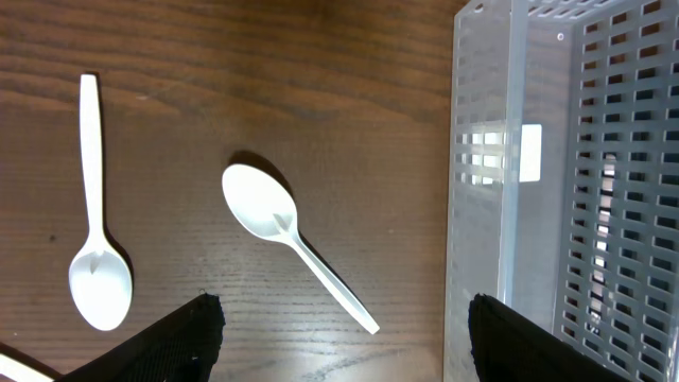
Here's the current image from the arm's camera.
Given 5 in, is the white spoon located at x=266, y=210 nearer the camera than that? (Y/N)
N.
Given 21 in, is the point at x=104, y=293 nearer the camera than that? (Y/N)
Y.
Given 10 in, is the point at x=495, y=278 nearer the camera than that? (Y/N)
Y.
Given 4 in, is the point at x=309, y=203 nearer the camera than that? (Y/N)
N.
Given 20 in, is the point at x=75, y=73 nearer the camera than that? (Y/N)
Y.
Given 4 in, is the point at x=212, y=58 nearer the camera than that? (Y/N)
N.
